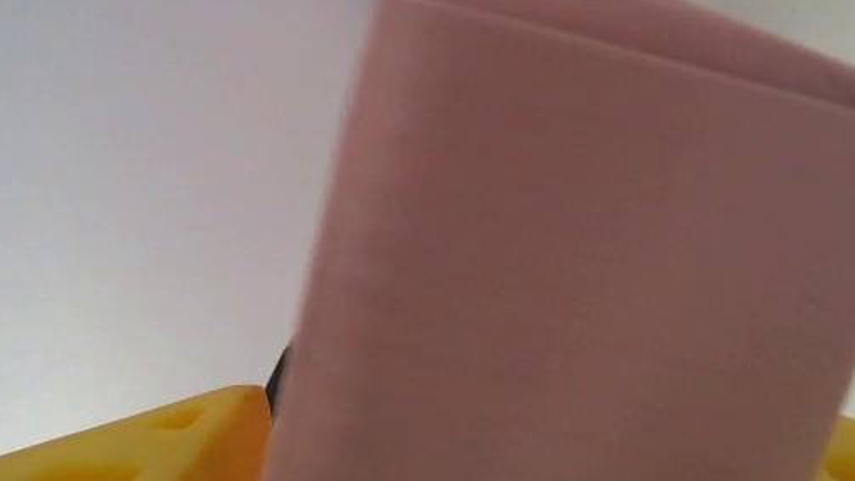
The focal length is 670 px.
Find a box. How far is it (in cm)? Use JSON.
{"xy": [616, 293], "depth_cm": 5.5}
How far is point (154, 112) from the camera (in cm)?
72.5
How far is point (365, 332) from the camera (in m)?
0.056
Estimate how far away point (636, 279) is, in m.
0.055
